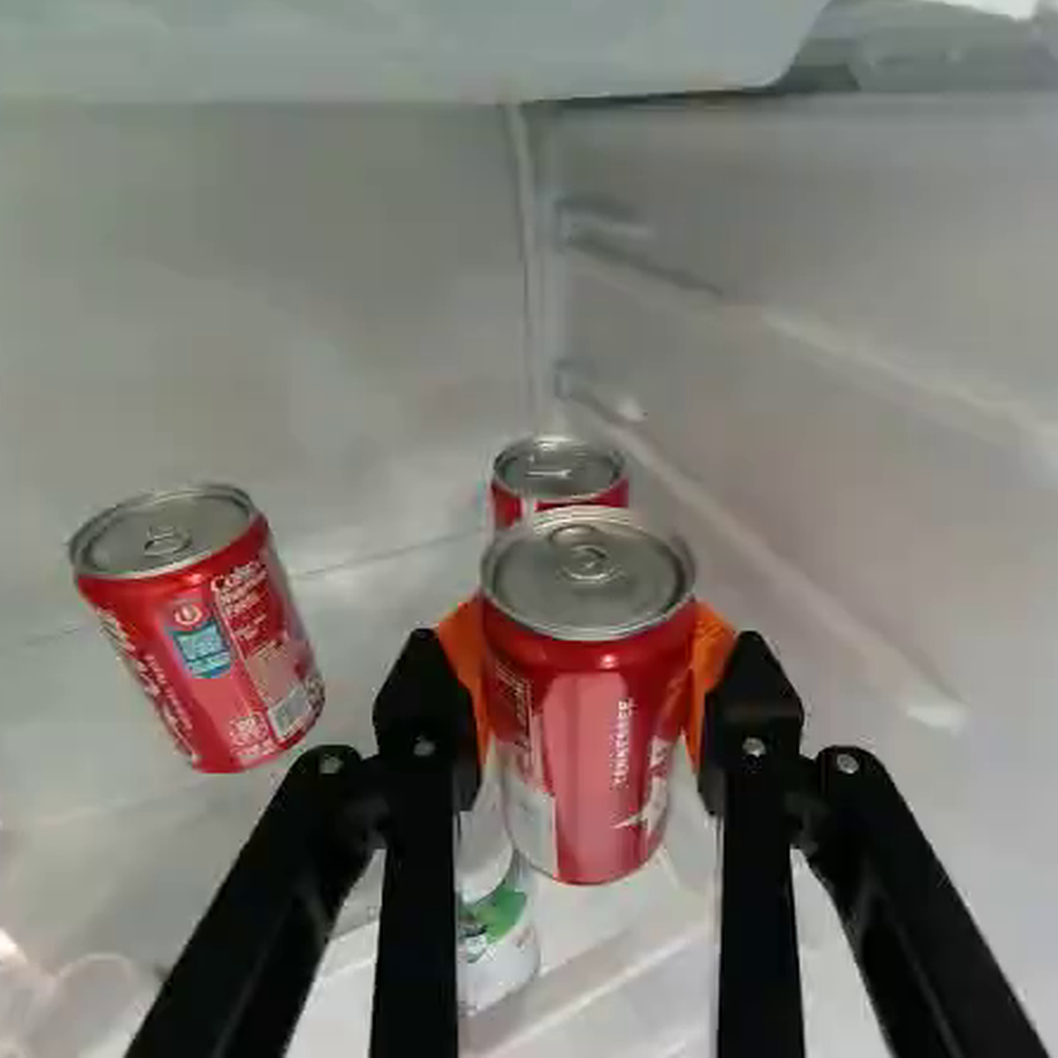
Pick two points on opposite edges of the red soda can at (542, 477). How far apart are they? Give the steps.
True span ≈ 5.5 cm
Opposite edges: (492, 486), (625, 463)
Apparent span = √((625 − 492)² + (486 − 463)²) = 135 px
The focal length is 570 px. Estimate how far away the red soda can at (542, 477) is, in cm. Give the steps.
Depth = focal length × true span / apparent span = 570 × 5.5 / 135 = 23.2 cm
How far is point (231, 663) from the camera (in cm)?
20.1
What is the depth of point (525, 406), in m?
0.386
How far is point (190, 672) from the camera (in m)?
0.194
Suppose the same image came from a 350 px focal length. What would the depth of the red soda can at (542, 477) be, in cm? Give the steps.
Depth = focal length × true span / apparent span = 350 × 5.5 / 135 = 14.3 cm
